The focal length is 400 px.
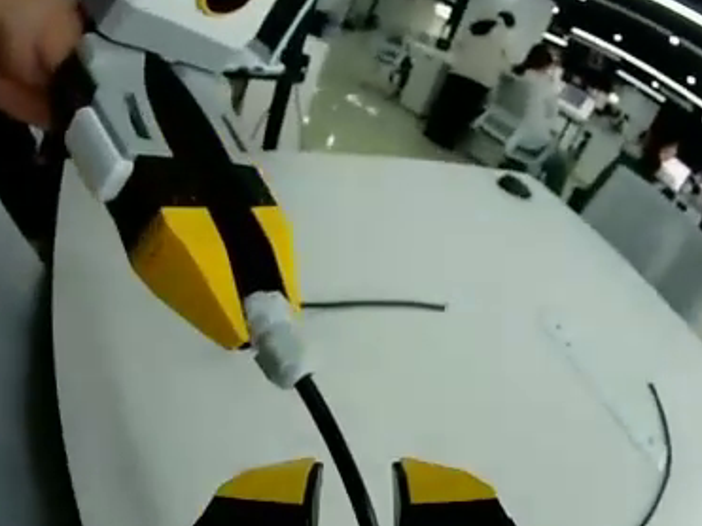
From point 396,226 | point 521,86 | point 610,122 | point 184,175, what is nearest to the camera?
point 184,175

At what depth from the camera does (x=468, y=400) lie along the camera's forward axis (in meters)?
0.38

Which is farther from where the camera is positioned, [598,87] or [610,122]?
[610,122]

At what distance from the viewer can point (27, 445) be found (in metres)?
0.20

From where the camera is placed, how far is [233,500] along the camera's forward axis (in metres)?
0.07

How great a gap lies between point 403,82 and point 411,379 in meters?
4.40

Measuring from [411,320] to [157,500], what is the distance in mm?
323

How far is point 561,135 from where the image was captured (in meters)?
2.98

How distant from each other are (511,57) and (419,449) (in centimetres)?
364.2

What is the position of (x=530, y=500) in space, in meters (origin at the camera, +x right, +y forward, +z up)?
(0.171, 0.303, -0.223)

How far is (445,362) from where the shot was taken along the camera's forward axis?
1.359ft

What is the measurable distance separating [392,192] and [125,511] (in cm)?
61.7

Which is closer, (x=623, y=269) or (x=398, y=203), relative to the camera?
(x=398, y=203)

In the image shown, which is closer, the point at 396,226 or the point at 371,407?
the point at 371,407

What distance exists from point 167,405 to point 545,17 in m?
6.18

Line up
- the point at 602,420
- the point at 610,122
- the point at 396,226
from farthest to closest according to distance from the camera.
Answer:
the point at 610,122 → the point at 396,226 → the point at 602,420

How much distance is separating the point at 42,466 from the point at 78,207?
1.044 ft

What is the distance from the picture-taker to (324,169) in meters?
0.68

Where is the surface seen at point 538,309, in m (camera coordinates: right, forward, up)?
(0.287, 0.566, -0.070)

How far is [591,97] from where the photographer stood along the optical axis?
2901 millimetres

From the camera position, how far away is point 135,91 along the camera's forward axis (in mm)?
115

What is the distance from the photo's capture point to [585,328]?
57.3 centimetres

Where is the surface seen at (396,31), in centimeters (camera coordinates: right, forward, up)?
(65.8, 497.7, 327.9)
